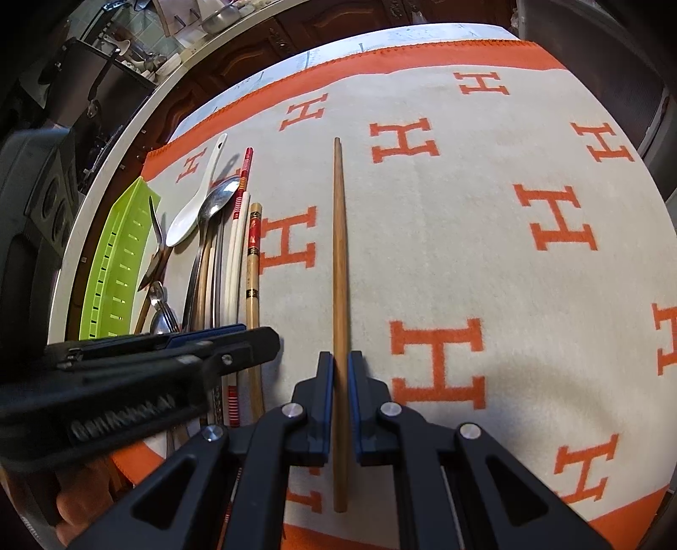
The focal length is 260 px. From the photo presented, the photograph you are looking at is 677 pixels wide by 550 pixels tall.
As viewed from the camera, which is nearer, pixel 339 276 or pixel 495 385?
pixel 495 385

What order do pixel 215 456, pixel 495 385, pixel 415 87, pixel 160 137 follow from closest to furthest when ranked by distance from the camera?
pixel 215 456
pixel 495 385
pixel 415 87
pixel 160 137

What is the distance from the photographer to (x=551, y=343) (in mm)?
93

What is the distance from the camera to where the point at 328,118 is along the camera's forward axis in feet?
0.635

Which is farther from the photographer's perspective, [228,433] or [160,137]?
[160,137]

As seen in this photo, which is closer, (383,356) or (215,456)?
(215,456)

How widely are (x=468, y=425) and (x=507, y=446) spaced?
0.186ft

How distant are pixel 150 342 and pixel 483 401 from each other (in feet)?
0.579

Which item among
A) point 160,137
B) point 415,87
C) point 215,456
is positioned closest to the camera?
point 215,456

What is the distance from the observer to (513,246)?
0.113 m

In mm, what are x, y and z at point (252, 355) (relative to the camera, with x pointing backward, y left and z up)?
(-118, 42, -31)

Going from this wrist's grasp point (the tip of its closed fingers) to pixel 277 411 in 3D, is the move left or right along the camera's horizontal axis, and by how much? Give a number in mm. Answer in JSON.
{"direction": "left", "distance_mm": 21}

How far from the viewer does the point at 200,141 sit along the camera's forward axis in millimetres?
290

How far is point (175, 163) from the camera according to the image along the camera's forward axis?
30.6cm

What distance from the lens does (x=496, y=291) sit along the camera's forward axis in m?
0.111

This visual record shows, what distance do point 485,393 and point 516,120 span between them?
0.624 feet

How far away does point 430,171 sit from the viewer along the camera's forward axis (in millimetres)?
143

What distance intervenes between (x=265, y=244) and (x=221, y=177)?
0.402ft

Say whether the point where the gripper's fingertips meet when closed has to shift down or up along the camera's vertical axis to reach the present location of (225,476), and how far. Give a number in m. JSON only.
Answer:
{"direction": "down", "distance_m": 0.018}

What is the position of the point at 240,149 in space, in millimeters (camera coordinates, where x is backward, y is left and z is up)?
(-231, 105, 151)

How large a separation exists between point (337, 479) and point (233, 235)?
0.588ft

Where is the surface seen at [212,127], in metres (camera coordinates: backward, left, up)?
(-0.290, 0.186, 0.240)

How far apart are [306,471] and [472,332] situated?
0.379ft

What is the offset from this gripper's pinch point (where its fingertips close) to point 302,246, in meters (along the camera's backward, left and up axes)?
(-0.032, 0.024, 0.065)

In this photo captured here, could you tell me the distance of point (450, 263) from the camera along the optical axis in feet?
0.408

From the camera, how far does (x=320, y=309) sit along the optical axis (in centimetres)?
14.4

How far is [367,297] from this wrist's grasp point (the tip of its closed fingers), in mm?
37
